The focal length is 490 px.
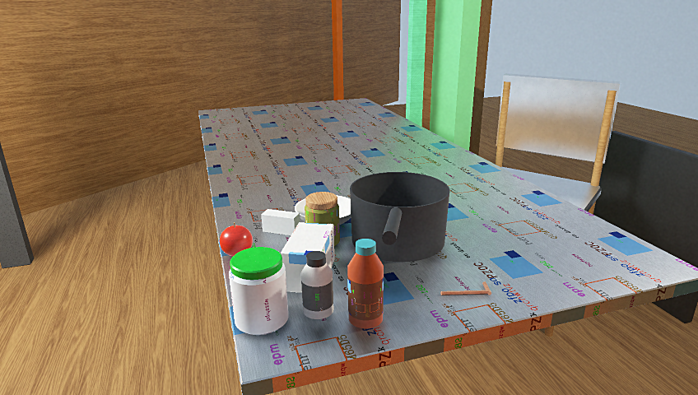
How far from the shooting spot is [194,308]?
1.939m

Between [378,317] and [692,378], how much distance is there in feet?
4.509

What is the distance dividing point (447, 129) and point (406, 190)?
116.8 centimetres

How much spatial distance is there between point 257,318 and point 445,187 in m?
0.476

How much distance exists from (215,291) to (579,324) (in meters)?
1.445

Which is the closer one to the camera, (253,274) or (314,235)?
(253,274)

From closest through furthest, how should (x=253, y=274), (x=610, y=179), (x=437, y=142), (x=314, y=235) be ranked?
1. (x=253, y=274)
2. (x=314, y=235)
3. (x=437, y=142)
4. (x=610, y=179)

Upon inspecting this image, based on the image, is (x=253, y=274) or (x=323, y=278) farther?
(x=323, y=278)

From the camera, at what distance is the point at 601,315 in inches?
73.12

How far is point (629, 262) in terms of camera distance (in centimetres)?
92.0

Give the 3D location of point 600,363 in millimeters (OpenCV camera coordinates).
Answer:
(836, 552, 1615)

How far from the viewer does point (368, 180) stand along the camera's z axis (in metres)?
1.054

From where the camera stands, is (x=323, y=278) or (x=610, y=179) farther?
(x=610, y=179)

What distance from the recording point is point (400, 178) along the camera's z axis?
3.519ft

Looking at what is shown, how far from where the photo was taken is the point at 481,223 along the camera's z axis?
1088mm

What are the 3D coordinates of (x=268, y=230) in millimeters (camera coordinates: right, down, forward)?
(-175, 71, 1056)

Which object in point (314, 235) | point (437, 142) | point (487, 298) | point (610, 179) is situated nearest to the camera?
point (487, 298)

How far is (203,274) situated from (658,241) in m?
1.874

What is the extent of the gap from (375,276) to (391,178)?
396 mm

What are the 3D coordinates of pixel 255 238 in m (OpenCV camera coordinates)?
(-0.199, 0.087, 1.035)

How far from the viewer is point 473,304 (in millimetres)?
798

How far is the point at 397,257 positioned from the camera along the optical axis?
92.9 centimetres

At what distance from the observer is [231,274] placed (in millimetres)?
715
